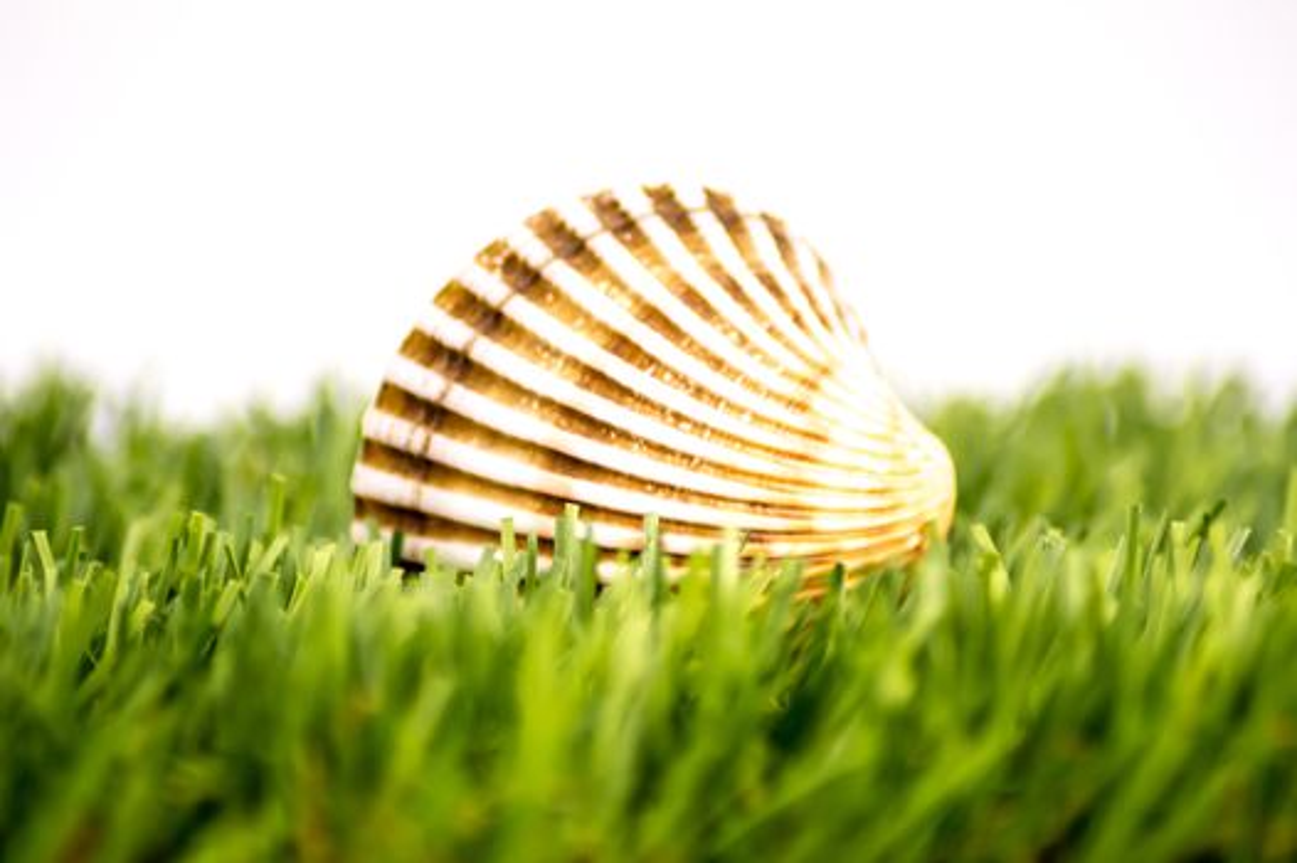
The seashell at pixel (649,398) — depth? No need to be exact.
I'd estimate 191 mm.
